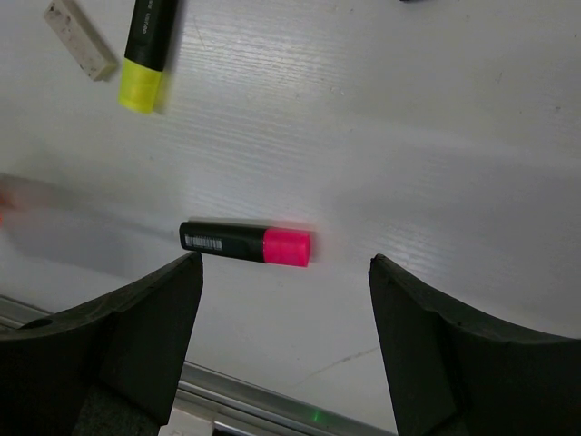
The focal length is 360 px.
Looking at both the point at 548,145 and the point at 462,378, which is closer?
the point at 462,378

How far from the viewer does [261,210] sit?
26.8cm

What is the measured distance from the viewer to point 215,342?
32.8cm

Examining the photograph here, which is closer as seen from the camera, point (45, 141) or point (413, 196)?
point (413, 196)

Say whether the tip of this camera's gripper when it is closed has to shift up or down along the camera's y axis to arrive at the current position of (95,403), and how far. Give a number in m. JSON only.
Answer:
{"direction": "down", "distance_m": 0.020}

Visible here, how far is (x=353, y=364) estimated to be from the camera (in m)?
0.298

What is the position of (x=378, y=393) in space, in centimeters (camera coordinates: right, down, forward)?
(6.8, 15.2, 30.2)

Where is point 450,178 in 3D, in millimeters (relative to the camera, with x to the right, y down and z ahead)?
(97, -24, 227)

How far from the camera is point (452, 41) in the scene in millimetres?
201

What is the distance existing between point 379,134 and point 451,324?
0.172 meters

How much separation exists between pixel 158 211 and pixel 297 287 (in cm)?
13.0

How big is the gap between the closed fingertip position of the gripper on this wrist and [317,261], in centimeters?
12.5

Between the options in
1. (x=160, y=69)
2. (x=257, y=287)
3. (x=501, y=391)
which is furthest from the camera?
(x=257, y=287)

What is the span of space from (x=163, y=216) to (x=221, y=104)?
0.107m

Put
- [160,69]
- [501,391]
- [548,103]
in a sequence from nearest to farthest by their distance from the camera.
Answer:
[501,391] < [548,103] < [160,69]

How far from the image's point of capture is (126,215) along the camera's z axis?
0.992 ft

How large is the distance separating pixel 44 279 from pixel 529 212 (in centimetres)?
43.0

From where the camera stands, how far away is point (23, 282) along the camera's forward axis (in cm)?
36.8

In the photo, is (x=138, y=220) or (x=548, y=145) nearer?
(x=548, y=145)

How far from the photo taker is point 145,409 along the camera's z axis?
0.097 m

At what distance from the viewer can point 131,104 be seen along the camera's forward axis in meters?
0.249

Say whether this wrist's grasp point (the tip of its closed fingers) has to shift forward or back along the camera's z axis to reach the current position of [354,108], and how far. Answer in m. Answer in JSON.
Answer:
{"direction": "forward", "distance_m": 0.078}

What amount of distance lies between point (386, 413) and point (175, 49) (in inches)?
13.19

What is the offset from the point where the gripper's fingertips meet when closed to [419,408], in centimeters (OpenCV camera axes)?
(3.6, 2.9, -6.2)

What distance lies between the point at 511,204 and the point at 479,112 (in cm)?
6.2

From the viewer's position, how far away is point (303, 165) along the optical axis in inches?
9.77

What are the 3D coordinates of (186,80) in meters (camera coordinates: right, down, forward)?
(-0.078, -0.094, 0.248)
